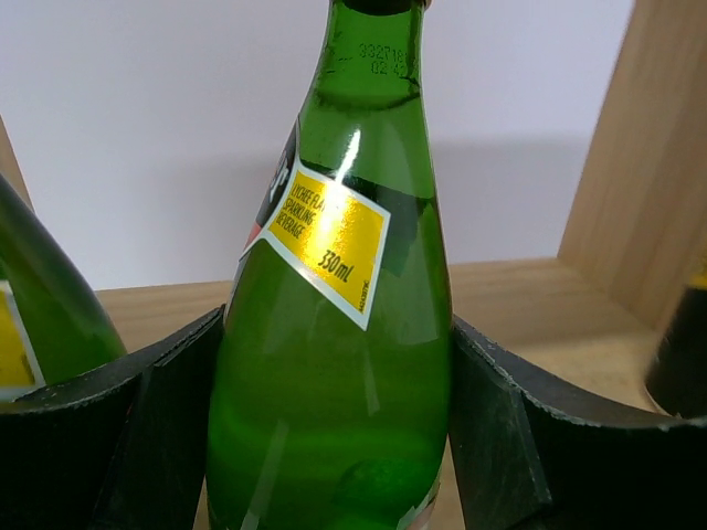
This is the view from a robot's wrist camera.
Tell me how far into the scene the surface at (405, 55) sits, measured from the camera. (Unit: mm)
99
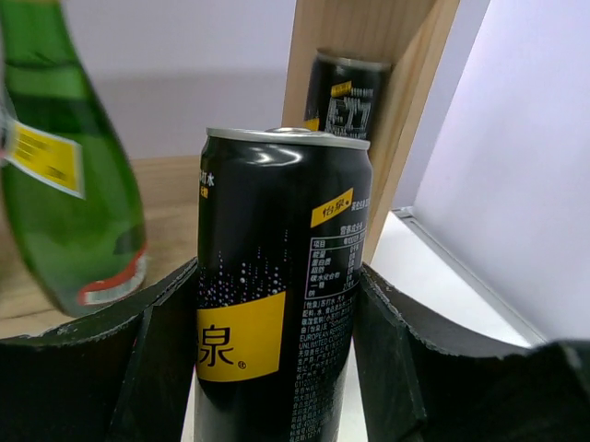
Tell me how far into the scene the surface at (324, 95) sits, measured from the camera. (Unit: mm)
251
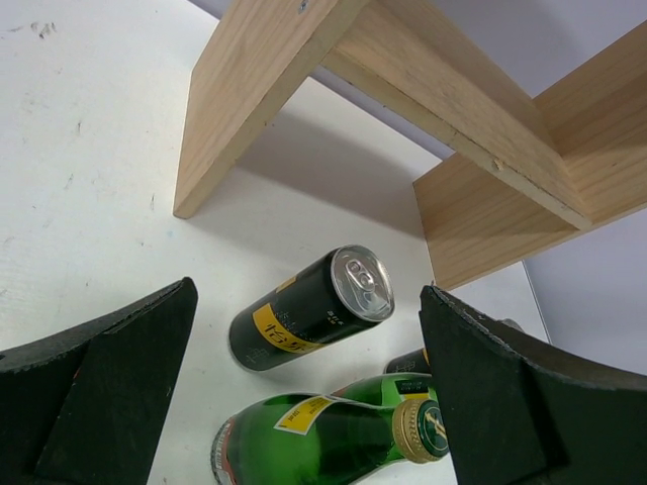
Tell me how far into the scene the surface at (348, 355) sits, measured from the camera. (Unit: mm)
417
